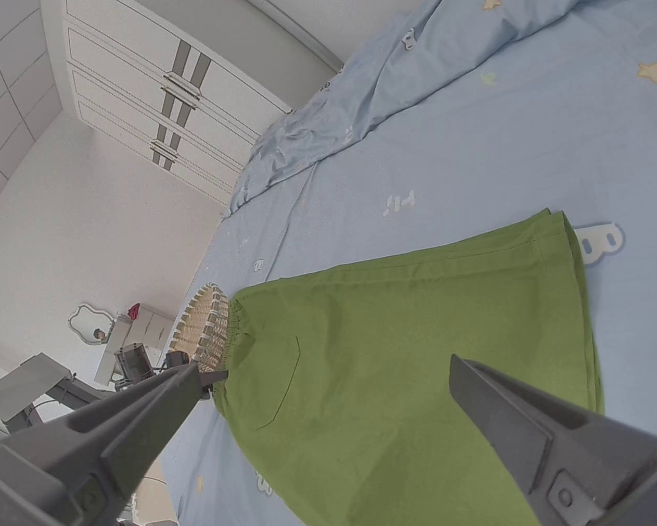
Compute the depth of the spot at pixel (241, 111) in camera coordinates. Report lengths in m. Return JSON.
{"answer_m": 1.281}
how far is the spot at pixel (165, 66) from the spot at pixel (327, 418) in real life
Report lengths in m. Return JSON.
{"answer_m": 1.666}
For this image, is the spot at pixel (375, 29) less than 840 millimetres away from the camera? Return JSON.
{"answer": false}
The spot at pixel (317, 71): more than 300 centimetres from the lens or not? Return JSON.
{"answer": false}
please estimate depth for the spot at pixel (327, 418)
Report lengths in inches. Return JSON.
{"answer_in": 9.7}
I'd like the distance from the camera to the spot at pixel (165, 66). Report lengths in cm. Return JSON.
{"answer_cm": 105.7}
